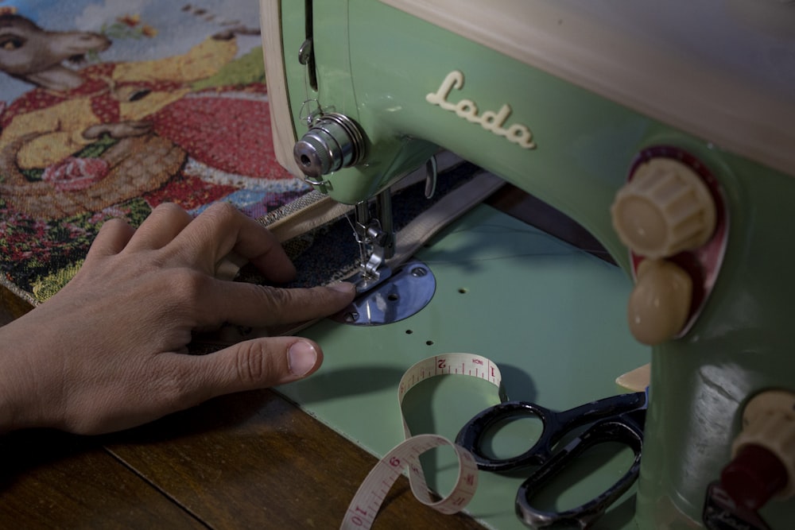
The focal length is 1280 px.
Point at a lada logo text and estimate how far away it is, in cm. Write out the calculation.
Position in the image: (482, 118)
Endpoints: (439, 88), (535, 145)
Size in pixels = √((535 - 439)² + (145 - 88)²) = 112 px
Real size ≈ 4.2 cm
Depth = focal length × real size / size in pixels = 1280 × 4.2 / 112 = 48.0 cm
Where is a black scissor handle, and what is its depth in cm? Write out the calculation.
Position in the image: (548, 432)
Endpoints: (457, 443), (645, 400)
Size in pixels = √((645 - 457)² + (443 - 400)²) = 193 px
Real size ≈ 8.1 cm
Depth = focal length × real size / size in pixels = 1280 × 8.1 / 193 = 53.7 cm
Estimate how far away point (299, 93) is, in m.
0.560
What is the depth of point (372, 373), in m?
0.582
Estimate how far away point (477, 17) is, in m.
0.464
